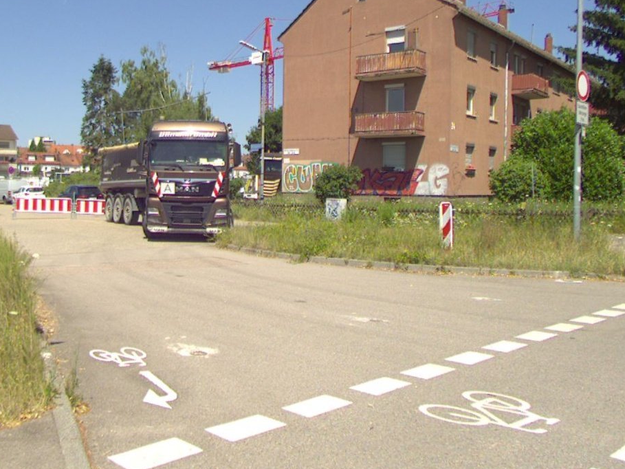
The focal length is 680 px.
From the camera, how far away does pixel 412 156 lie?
3432 centimetres

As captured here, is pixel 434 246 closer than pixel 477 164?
Yes

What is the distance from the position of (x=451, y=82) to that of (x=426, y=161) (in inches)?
143

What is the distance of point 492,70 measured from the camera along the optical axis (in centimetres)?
3805

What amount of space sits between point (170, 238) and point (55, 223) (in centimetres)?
820

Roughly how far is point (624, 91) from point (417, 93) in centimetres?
954

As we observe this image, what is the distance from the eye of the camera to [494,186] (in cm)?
3160

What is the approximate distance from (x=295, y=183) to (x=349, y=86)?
5711mm

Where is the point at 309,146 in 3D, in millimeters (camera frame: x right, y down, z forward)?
(-242, -4569, 37159)

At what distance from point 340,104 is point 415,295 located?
26.6 metres

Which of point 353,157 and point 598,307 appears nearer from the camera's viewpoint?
point 598,307

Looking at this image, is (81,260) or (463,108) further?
(463,108)

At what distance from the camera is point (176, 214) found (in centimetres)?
1871

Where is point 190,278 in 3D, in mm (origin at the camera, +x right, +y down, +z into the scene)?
(-2112, 747, 11688)

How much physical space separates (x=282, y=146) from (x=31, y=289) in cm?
2883

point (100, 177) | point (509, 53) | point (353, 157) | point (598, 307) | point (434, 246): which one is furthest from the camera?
point (509, 53)

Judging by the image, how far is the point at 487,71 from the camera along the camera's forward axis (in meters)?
37.2

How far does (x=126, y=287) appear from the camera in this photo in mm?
10393

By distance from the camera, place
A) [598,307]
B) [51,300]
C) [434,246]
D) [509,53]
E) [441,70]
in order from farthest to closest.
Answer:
1. [509,53]
2. [441,70]
3. [434,246]
4. [598,307]
5. [51,300]

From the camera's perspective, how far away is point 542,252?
44.3ft

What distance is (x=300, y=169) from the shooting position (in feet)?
123

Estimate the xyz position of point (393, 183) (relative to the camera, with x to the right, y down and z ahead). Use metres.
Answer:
(3.81, -2.43, 34.89)

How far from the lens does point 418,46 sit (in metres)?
33.0
